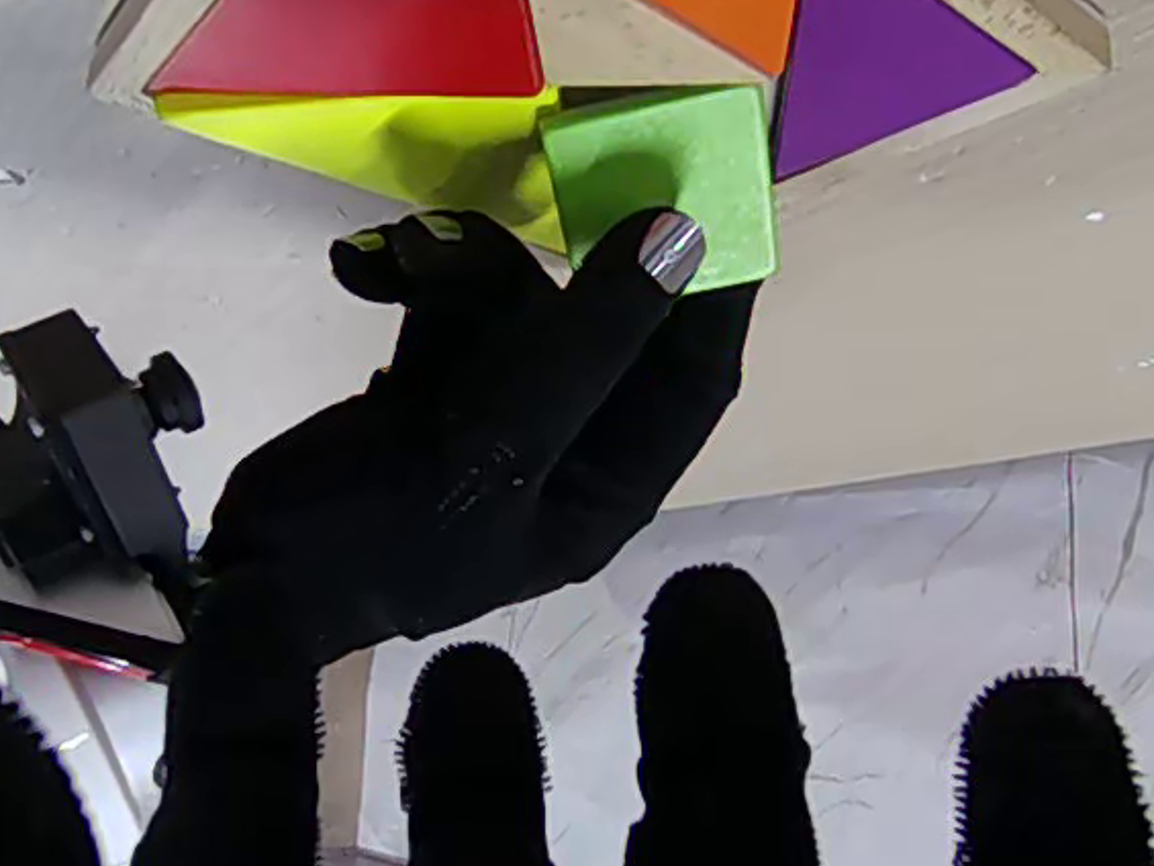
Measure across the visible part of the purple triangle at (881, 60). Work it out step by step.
Actual span: about 4.7 cm
Edges: (792, 46), (1014, 83)
Apparent span = sqrt((1014 - 792)^2 + (83 - 46)^2) = 225 px
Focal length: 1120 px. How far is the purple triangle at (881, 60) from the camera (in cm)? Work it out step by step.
Distance from the camera = focal length * actual span / apparent span = 1120 * 4.7 / 225 = 23.4 cm
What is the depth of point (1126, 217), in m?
0.305
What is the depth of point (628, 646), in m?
0.814
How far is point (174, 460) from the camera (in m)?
0.720
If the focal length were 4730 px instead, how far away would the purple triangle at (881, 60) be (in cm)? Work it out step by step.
Distance from the camera = focal length * actual span / apparent span = 4730 * 4.7 / 225 = 98.8 cm
